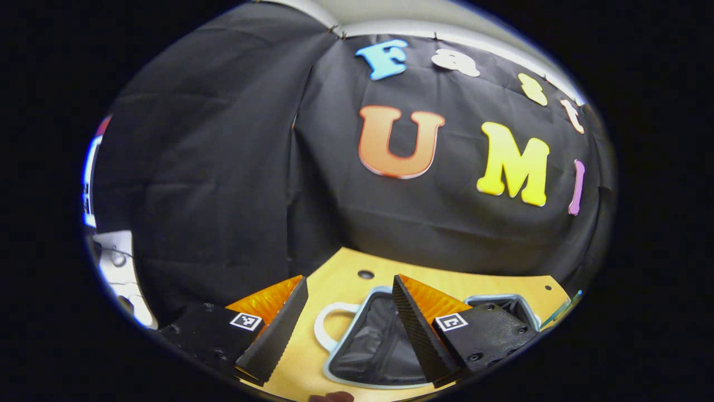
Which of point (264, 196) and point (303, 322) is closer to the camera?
point (303, 322)

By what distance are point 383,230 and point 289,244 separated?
379 mm

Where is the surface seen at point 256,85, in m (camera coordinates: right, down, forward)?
(-0.348, -0.471, 0.415)

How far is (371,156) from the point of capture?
1.914ft

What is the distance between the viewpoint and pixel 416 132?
529 millimetres

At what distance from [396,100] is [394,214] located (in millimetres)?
472

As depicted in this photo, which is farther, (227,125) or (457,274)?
(457,274)

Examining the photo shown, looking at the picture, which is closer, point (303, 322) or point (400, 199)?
point (303, 322)

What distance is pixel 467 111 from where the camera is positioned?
455 mm

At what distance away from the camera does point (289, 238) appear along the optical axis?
65.8 centimetres

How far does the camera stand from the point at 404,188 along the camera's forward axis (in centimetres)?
55.5

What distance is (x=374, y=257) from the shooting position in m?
0.58

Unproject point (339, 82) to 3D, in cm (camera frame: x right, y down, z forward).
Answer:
(-6.6, -55.9, 56.0)

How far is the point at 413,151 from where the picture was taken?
54.1 cm

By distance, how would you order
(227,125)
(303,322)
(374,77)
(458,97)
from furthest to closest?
(374,77), (458,97), (227,125), (303,322)

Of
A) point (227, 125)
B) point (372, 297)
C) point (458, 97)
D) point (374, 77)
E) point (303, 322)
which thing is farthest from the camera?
point (374, 77)

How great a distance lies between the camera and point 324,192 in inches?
24.76

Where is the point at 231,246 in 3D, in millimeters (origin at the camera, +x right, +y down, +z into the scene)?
(-438, 173, 499)

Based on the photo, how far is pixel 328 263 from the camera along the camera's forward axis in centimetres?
50.4

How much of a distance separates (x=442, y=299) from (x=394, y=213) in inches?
19.35

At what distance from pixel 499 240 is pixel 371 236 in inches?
18.81

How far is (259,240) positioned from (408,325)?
2.020ft

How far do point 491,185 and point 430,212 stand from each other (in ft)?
0.80
